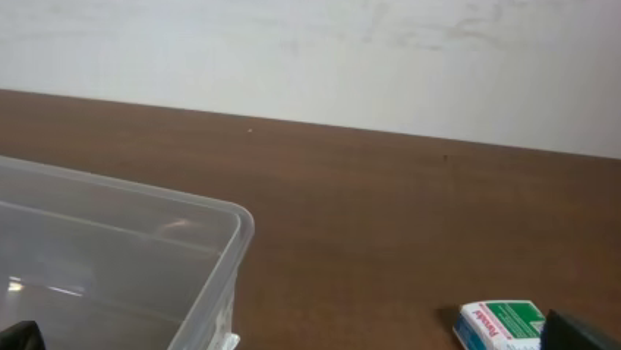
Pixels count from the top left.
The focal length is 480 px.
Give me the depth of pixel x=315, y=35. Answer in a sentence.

From the lens, pixel x=315, y=35 is about 585 mm away.

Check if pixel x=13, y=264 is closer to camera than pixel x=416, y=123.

yes

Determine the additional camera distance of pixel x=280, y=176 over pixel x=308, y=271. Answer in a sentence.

The distance from the camera to pixel x=280, y=176 minus the distance to pixel x=308, y=271 comes out to 129 mm.

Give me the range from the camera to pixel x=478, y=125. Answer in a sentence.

The distance between the camera and pixel x=478, y=125 comes out to 628 mm.

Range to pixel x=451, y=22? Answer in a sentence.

The distance between the camera and pixel x=451, y=22 comes out to 569 mm.

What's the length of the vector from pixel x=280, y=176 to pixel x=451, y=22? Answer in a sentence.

The estimated distance from pixel x=451, y=22 to pixel x=280, y=176 is 274 mm.

